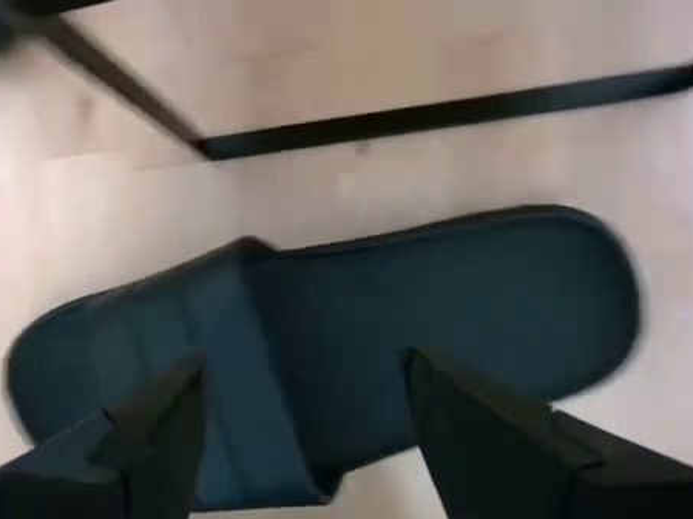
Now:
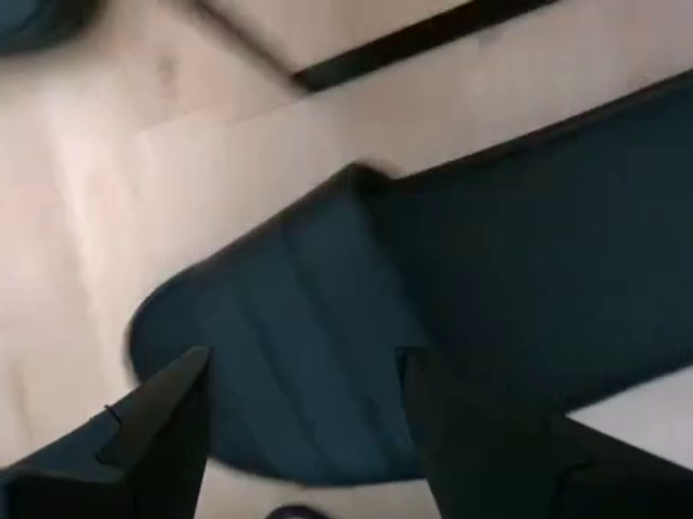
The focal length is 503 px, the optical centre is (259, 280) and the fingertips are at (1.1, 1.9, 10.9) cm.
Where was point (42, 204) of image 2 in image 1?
out of view
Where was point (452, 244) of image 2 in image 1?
[313, 313]
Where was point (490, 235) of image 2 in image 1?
[343, 311]
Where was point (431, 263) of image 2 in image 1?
[294, 326]
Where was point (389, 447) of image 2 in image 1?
[243, 478]
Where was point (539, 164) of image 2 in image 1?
[390, 262]
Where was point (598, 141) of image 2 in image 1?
[432, 251]
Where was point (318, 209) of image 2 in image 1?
[207, 272]
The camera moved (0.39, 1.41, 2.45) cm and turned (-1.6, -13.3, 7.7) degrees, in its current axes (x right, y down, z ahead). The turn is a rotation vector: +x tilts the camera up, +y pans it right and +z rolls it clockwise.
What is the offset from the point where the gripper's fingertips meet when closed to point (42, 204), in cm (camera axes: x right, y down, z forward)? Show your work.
Same point in image 1: out of view, so can't triangulate
Estimated depth ≈ 26.3 cm
Right of the camera = (x − centre x) × depth ÷ focal length = (42 − 259) × 26.3 ÷ 503 = -11.3 cm
Down from the camera = (y − centre y) × depth ÷ focal length = (204 − 280) × 26.3 ÷ 503 = -4.0 cm
Offset = (right, down, depth) − fingertips = (-11.3, -4.0, 26.3) − (1.1, 1.9, 10.9) = (-12.4, -5.9, 15.4) cm
Would closing now pinch that exact spot? no
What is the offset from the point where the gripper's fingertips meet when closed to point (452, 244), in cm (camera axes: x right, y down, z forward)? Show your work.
Same point in image 1: (313, 313)
Lens distortion: small
With the camera's turn undone = (313, 313) rotated by (1.6, 13.3, -7.7) degrees = (439, 284)
Shift in y = 284 − 244 = 40 px
Pixels from centre = 284 − 280 = 4 px
Depth = (focal length × move down − pixels from centre × move ahead) ÷ shift = (503 × 1.41 − 4 × 2.45) ÷ 40 = (709.23 − 9.8) ÷ 40 = 699.43 ÷ 40 = 17.5 cm
Right of the camera = (x − centre x) × depth ÷ focal length = (452 − 259) × 17.5 ÷ 503 = 6.7 cm
Down from the camera = (y − centre y) × depth ÷ focal length = (244 − 280) × 17.5 ÷ 503 = -1.3 cm
Offset = (right, down, depth) − fingertips = (6.7, -1.3, 17.5) − (1.1, 1.9, 10.9) = (5.6, -3.2, 6.6) cm
Would closing now pinch that exact spot? no
